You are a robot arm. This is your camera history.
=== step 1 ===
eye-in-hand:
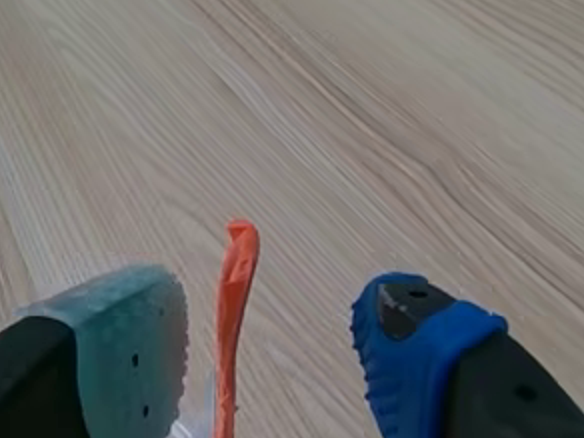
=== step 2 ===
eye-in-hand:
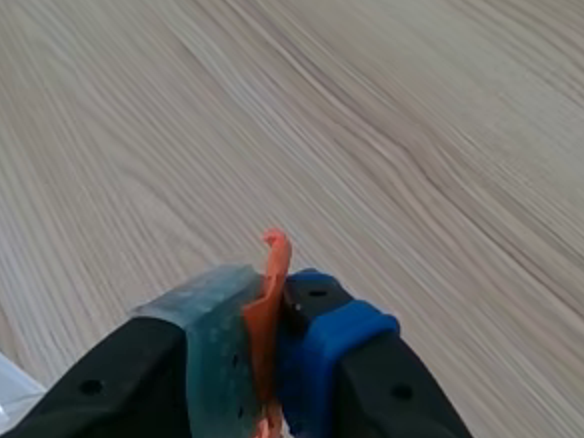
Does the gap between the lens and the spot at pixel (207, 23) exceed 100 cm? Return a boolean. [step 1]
False

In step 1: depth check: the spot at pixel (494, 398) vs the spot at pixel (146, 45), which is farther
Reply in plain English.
Probably the spot at pixel (146, 45).

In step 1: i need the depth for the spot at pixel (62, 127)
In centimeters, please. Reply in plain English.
46.9 cm or so.

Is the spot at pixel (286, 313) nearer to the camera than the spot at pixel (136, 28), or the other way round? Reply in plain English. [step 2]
The nearer one is the spot at pixel (286, 313).

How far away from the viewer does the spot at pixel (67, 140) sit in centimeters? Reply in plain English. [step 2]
Depth: 40.2 cm.

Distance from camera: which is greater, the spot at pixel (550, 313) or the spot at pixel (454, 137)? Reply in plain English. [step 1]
I think the spot at pixel (454, 137).

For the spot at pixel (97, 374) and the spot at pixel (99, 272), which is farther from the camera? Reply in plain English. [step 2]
The spot at pixel (99, 272) is the more distant one.

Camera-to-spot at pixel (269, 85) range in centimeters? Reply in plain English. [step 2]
I'd estimate 38.3 cm.

